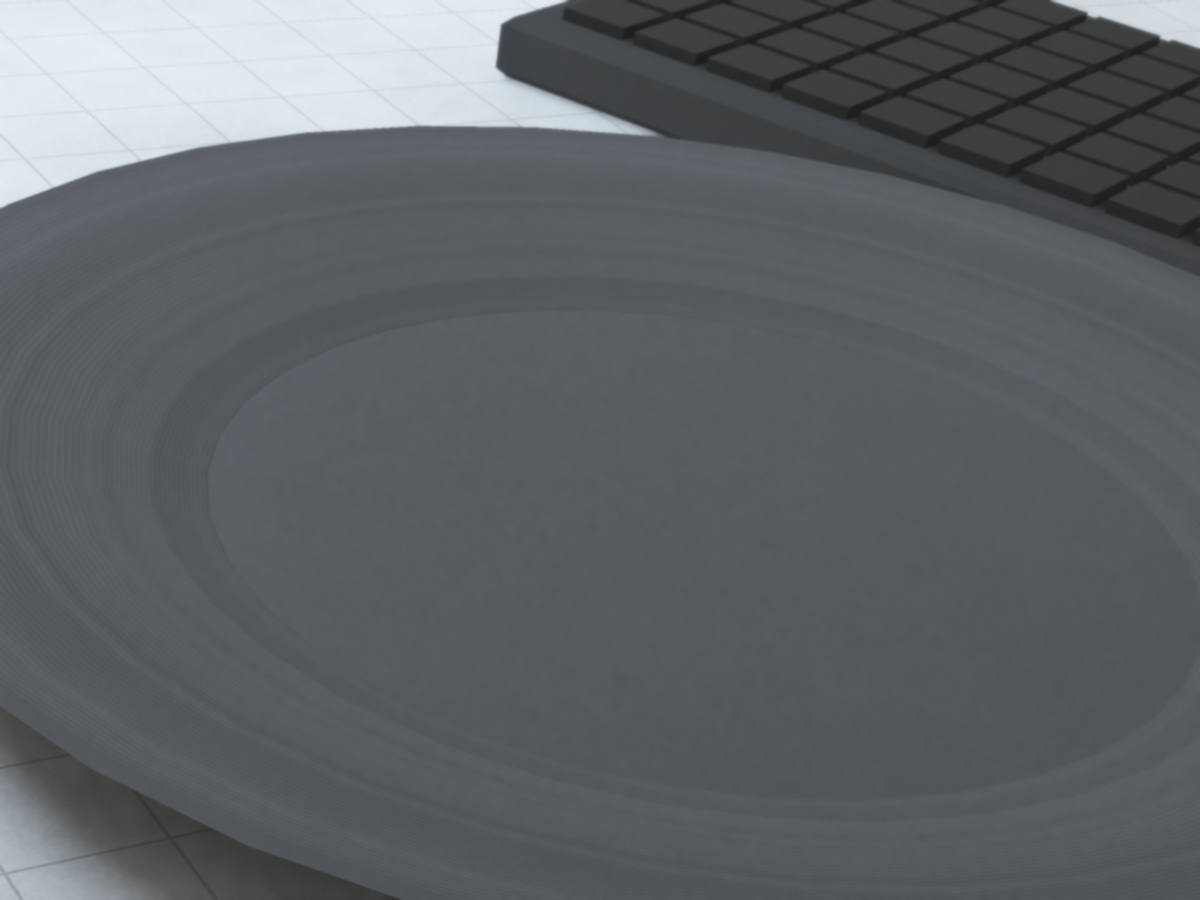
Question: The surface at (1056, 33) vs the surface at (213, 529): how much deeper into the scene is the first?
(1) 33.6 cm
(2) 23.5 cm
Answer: 2

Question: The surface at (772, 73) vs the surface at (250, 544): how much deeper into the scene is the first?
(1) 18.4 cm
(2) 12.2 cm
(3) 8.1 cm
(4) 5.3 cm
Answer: 1

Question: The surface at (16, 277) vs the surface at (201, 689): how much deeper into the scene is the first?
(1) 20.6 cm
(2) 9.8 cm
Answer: 2

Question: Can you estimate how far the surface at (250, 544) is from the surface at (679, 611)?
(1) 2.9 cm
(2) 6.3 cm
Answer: 2

